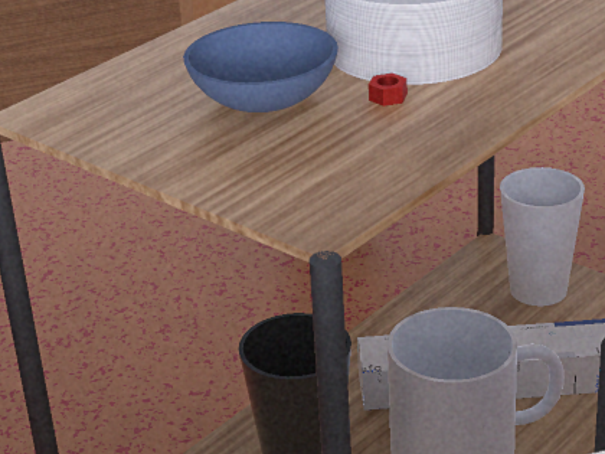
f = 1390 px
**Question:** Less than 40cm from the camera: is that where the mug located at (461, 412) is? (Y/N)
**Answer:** N.

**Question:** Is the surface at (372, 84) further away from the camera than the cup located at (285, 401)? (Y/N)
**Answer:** N.

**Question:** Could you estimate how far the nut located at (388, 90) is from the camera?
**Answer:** Approximately 75.6cm.

